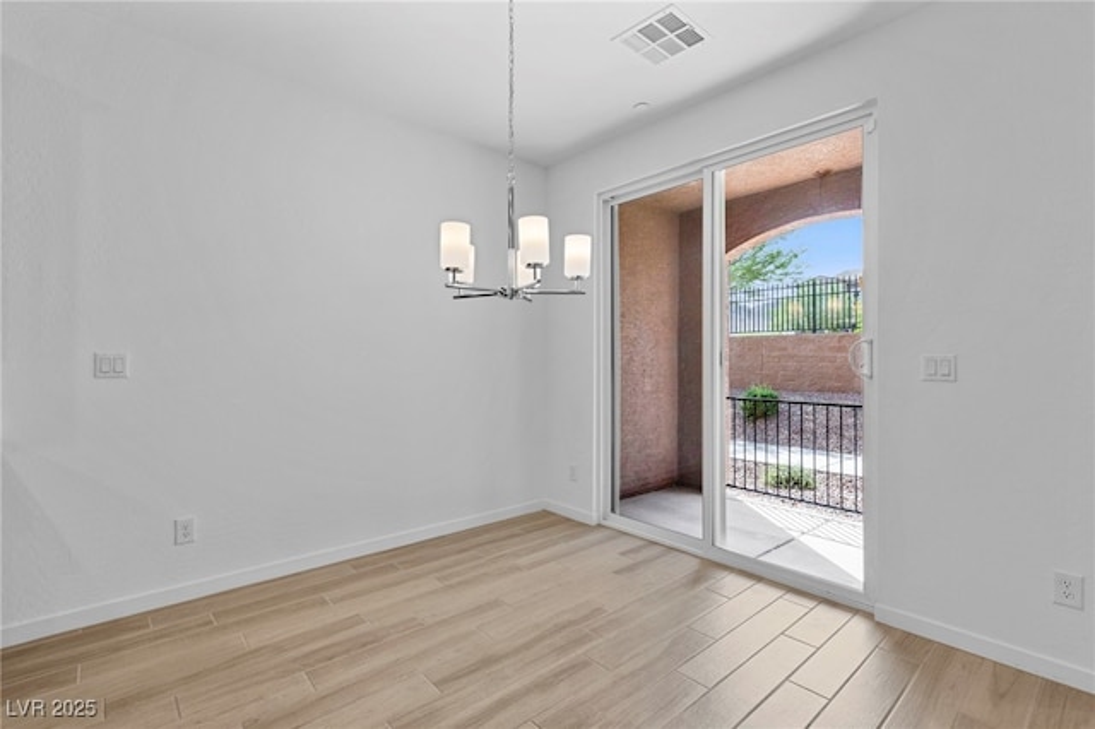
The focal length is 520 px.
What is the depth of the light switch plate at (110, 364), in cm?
249.0
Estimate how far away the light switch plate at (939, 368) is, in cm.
230.0
